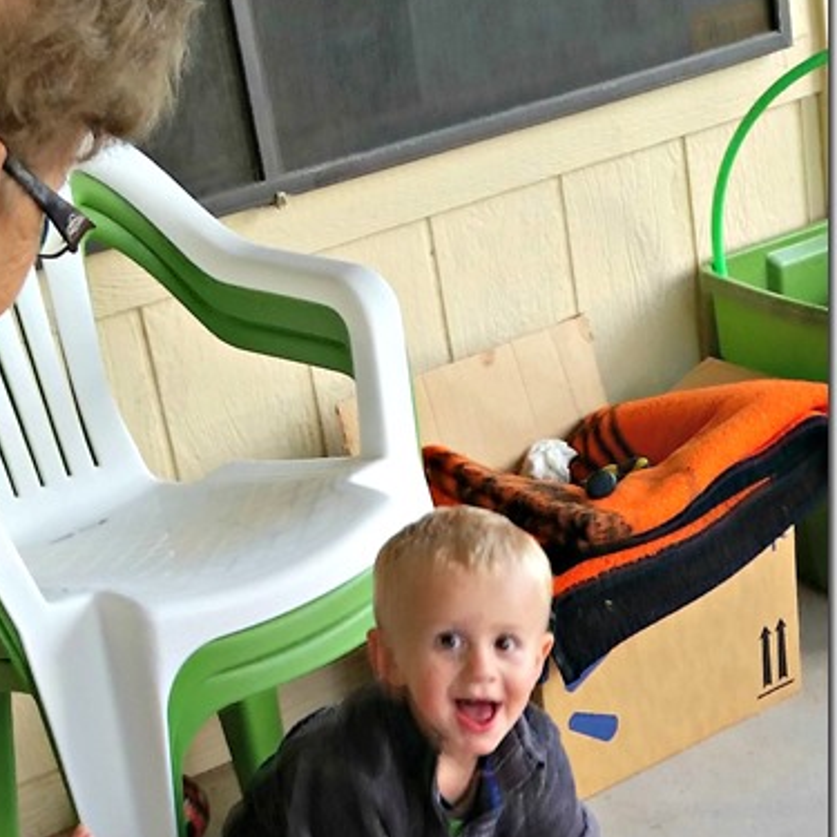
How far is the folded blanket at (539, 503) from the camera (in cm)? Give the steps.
Endpoints: (425, 447), (606, 550)
True span: about 31.5 cm
Span in pixels = sqrt((606 - 425)^2 + (550 - 447)^2) = 208 px
Focal length: about 1810 px
Depth = focal length * true span / span in pixels = 1810 * 31.5 / 208 = 274.1 cm
